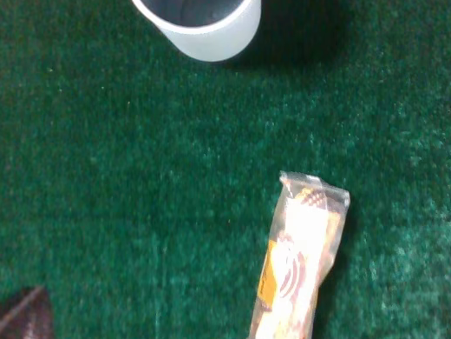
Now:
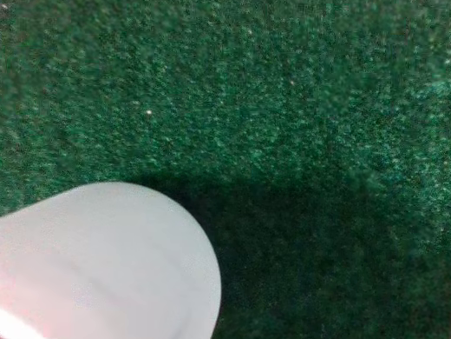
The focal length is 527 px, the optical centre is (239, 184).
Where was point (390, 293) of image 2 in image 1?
[337, 31]
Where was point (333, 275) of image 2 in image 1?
[310, 22]
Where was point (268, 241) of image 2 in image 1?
[279, 5]
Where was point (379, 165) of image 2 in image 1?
out of view
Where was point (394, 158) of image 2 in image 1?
out of view
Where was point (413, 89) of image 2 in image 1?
out of view
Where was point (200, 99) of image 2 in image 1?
out of view
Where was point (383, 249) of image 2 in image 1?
[334, 8]
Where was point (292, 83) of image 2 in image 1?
out of view
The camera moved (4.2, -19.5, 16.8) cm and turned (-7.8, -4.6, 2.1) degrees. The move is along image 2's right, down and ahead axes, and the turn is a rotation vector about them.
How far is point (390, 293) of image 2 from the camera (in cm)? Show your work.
In image 1: (337, 31)
Lens distortion: small
Corrected for the turn = (337, 31) rotated by (7.8, 4.6, -2.1) degrees = (380, -59)
Shift in y = -59 - 293 = -352 px
Pixels from centre = -59 - 184 = -243 px
Depth = (focal length × move down - pixels from centre × move ahead) / shift = (527 × (-19.5) - (-243) × 16.8) / (-352) = (-10276.5 - (-4082.4)) / (-352) = -6194.1 / (-352) = 17.6 cm
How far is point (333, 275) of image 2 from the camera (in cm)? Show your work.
In image 1: (310, 22)
Lens distortion: small
Corrected for the turn = (310, 22) rotated by (7.8, 4.6, -2.1) degrees = (351, -67)
Shift in y = -67 - 275 = -342 px
Pixels from centre = -67 - 184 = -251 px
Depth = (focal length × move down - pixels from centre × move ahead) / shift = (527 × (-19.5) - (-251) × 16.8) / (-342) = (-10276.5 - (-4216.8)) / (-342) = -6059.7 / (-342) = 17.7 cm
